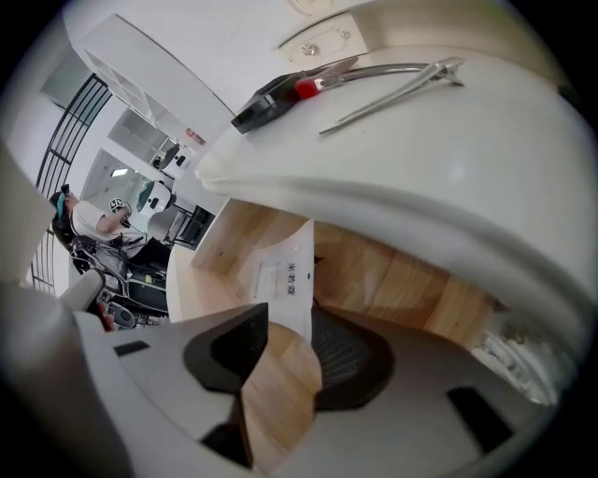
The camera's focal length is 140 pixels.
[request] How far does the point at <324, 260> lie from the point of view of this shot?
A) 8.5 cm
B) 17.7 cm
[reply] B)
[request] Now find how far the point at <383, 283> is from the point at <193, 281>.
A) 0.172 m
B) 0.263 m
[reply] B)
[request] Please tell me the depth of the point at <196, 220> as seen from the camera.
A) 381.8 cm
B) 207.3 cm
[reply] B)
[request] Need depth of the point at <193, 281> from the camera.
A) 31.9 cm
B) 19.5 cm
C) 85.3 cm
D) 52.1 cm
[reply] B)
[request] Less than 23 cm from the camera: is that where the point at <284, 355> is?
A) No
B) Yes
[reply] B)
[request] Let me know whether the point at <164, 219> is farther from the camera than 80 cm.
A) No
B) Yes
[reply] B)
